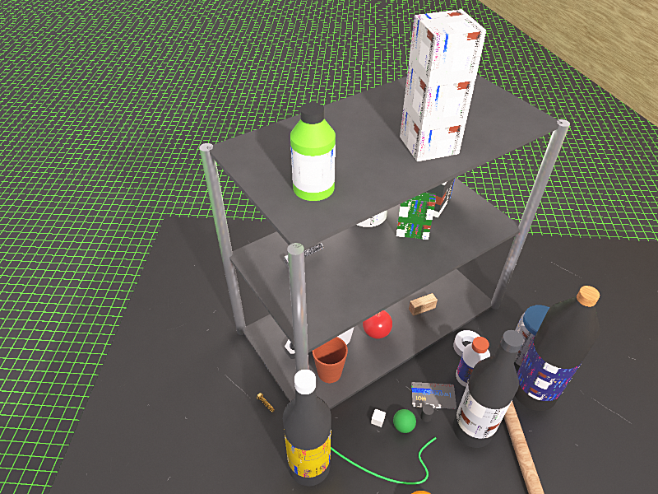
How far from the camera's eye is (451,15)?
700 mm

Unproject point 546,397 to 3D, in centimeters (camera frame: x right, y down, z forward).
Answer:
(41.1, 28.4, 99.9)

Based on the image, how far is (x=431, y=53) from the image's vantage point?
0.68 m

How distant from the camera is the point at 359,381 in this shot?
107.1 cm

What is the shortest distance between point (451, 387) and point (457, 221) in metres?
0.34

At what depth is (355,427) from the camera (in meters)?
1.01

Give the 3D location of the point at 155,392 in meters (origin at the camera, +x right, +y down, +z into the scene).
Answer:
(-0.347, 0.291, 1.060)

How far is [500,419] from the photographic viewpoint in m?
0.92

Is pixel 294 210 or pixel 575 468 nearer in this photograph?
pixel 294 210

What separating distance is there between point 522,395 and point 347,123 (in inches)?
24.68

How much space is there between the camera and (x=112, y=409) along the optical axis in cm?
103.4

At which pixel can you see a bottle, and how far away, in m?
(488, 393), 0.854 m

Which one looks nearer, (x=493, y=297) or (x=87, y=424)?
(x=87, y=424)

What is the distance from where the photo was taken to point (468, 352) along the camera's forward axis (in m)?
1.02

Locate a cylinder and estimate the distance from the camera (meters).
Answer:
(427, 412), 1.001 meters

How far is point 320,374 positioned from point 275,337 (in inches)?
5.84

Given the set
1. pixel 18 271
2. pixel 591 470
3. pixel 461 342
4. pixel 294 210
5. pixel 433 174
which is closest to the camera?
pixel 294 210

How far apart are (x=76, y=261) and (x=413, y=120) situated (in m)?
2.08

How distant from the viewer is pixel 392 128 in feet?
2.80
